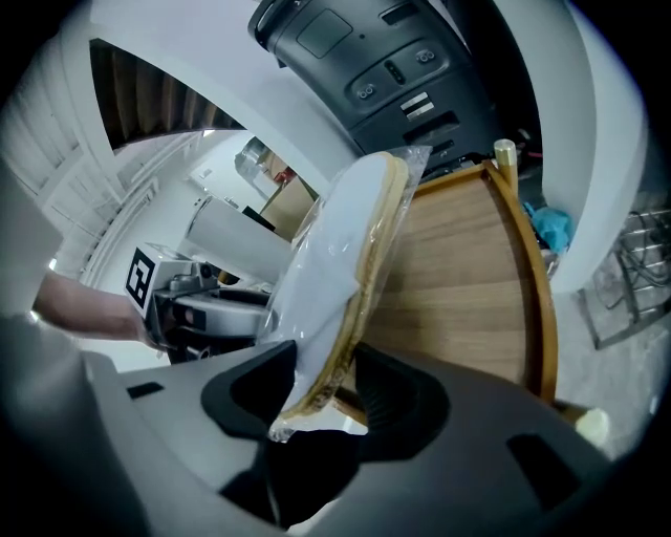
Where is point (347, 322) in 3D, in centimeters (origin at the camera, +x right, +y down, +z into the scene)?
(1.2, 3.5, 9.8)

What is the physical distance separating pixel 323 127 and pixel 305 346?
3.045ft

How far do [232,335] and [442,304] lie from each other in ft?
0.633

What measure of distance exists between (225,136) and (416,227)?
175.87 inches

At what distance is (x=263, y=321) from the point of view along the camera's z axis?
0.429ft

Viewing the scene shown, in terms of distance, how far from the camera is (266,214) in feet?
2.999

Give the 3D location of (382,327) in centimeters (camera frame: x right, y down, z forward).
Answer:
(5.8, 6.4, 15.9)

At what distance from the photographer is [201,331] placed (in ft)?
0.400

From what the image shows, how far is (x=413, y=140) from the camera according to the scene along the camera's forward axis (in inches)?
17.60

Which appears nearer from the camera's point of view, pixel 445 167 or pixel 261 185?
pixel 445 167

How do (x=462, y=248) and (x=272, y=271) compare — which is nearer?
(x=462, y=248)

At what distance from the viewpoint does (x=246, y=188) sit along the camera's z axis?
2949 mm

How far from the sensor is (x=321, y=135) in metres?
0.621

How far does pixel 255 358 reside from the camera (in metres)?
0.066

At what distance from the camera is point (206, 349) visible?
145mm

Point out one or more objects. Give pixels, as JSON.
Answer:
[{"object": "slippers", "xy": [342, 277]}]

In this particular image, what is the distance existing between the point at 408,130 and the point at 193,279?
28.29 inches

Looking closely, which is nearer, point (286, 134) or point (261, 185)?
point (286, 134)
